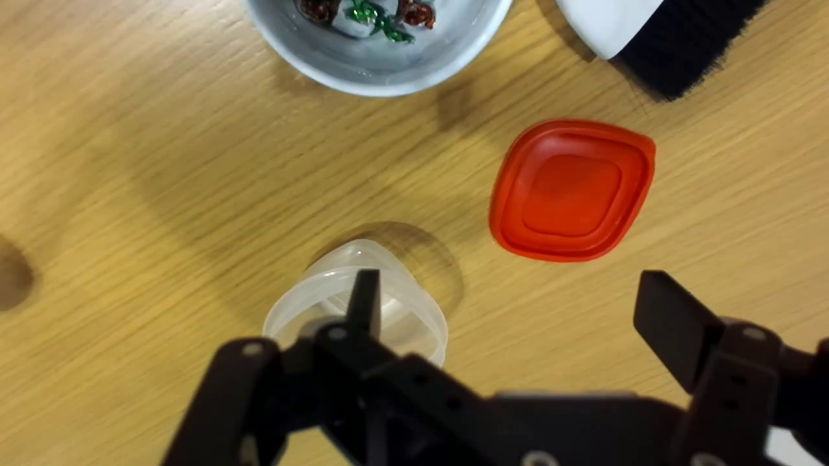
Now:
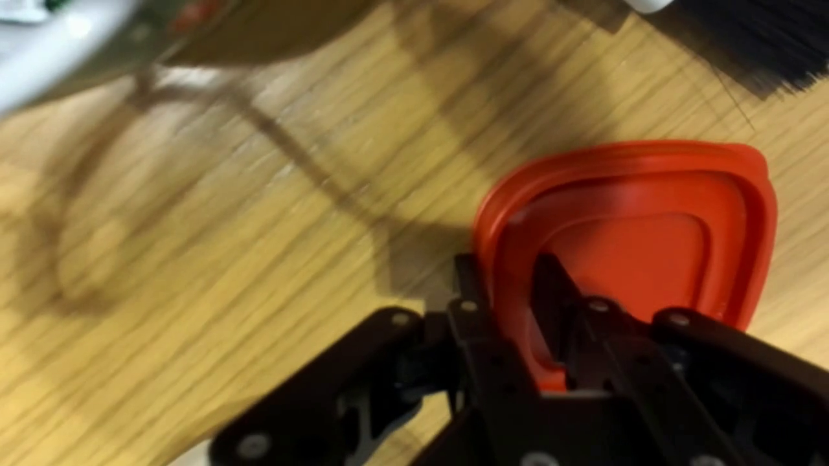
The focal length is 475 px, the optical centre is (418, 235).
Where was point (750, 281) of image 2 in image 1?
[639, 195]
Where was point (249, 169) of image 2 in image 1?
[410, 103]
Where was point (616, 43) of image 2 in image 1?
[589, 66]
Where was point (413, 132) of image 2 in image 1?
[488, 96]
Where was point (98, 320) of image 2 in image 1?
[319, 167]
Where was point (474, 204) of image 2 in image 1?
[510, 135]
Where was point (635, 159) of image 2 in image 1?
[590, 124]
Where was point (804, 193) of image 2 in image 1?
[673, 153]
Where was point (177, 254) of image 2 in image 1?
[366, 139]
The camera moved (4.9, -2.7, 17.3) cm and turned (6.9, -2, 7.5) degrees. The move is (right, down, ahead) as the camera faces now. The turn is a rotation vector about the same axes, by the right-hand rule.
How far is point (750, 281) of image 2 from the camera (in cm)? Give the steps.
Match in image 1: (639, 195)
Lens distortion: small
With the camera's turn undone = (639, 195) rotated by (-6.9, 2, -7.5) degrees = (654, 222)
Shift in x = 654 − 750 = -96 px
Pixels from centre = 654 − 418 = 236 px
Depth = (focal length × move right − pixels from centre × move ahead) ÷ shift = (475 × 4.9 − 236 × 17.3) ÷ (-96) = (2327.5 − 4082.8) ÷ (-96) = -1755.3 ÷ (-96) = 18.3 cm
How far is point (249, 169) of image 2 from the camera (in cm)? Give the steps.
Match in image 1: (410, 103)
Lens distortion: small
With the camera's turn undone = (410, 103) rotated by (-6.9, 2, -7.5) degrees = (414, 164)
Shift in x = 414 − 249 = 165 px
Pixels from centre = 414 − 418 = -4 px
Depth = (focal length × move right − pixels from centre × move ahead) ÷ shift = (475 × 4.9 − (-4) × 17.3) ÷ 165 = (2327.5 − (-69.2)) ÷ 165 = 2396.7 ÷ 165 = 14.5 cm
